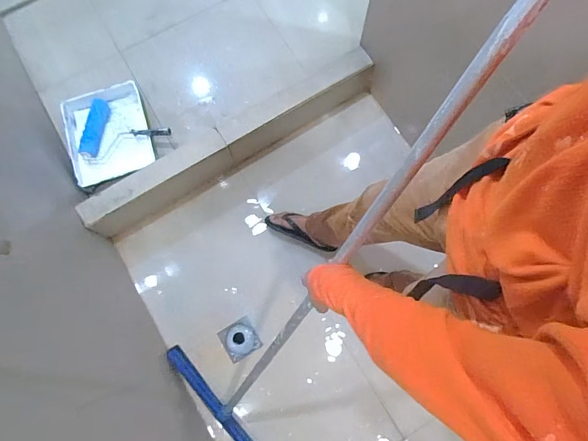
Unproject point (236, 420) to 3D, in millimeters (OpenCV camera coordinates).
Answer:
(-176, 616, 1197)

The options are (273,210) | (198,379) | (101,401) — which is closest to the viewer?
(101,401)

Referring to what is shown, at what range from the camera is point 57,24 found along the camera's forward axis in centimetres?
153.8

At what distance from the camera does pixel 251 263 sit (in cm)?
137.0

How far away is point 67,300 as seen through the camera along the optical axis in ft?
3.870

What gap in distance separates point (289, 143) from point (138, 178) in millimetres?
543

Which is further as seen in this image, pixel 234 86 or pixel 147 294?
pixel 234 86

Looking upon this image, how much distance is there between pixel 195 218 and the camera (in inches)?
54.46

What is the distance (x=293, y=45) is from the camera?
1.533m

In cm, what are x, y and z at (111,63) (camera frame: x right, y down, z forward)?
(-70.9, -61.0, 150.9)

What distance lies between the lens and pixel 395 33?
137.4 cm

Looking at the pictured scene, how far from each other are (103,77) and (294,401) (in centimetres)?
138.3

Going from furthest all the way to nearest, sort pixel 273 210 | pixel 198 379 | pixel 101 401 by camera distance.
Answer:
1. pixel 273 210
2. pixel 198 379
3. pixel 101 401

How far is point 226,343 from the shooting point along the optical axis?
1.300 meters

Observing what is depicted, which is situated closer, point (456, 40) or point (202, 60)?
point (456, 40)

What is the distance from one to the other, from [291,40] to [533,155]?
1.384 m

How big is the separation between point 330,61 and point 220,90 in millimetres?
432

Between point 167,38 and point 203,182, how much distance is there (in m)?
0.658

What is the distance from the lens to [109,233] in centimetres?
130.8

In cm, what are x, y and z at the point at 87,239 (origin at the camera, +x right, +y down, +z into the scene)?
(-67.4, 6.1, 126.9)

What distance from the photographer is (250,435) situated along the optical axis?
119.2 centimetres

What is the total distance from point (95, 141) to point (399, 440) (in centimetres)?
145.1
